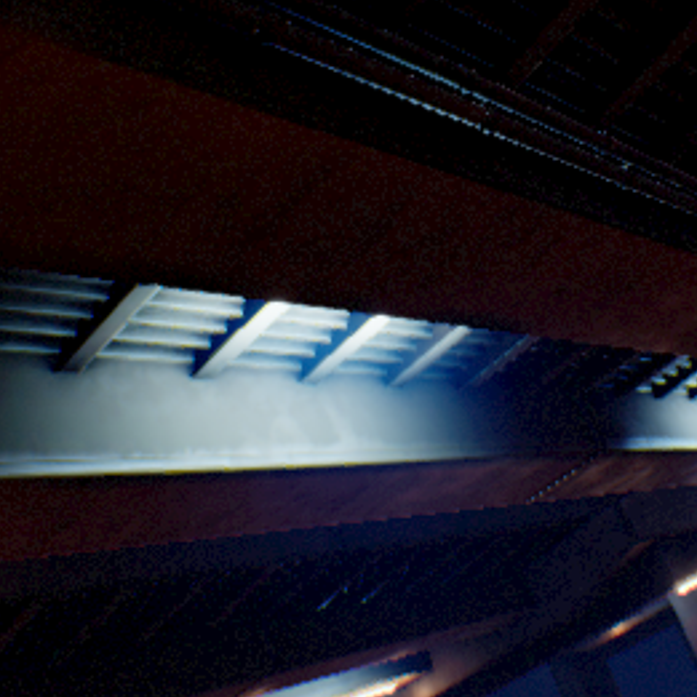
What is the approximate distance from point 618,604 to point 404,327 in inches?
839

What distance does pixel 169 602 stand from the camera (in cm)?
2132

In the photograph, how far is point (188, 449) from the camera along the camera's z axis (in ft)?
36.8

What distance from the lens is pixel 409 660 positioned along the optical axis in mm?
34172

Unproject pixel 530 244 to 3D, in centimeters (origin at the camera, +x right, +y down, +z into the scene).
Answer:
(193, -110, 881)

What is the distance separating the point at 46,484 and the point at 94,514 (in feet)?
4.15

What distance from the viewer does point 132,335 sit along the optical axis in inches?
434

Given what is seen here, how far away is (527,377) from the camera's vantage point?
53.8 feet

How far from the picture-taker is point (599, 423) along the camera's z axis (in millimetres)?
17655

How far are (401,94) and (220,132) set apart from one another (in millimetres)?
1685

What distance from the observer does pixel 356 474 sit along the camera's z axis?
1328cm

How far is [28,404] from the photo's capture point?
10.3 meters

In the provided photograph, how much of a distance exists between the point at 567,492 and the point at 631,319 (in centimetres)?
828

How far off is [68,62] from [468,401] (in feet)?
36.4

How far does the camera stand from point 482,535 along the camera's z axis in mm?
27985

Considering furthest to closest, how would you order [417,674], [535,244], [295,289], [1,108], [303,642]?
[417,674] > [303,642] > [535,244] > [295,289] > [1,108]

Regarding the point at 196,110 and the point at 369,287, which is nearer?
the point at 196,110

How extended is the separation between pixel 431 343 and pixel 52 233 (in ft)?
25.9

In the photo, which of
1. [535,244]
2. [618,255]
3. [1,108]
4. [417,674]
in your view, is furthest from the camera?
[417,674]

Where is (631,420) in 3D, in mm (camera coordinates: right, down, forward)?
(6214, 1517, 18581)

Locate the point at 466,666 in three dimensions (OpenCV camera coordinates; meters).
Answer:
(4.56, 11.04, 33.59)

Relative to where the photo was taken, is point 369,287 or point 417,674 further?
point 417,674
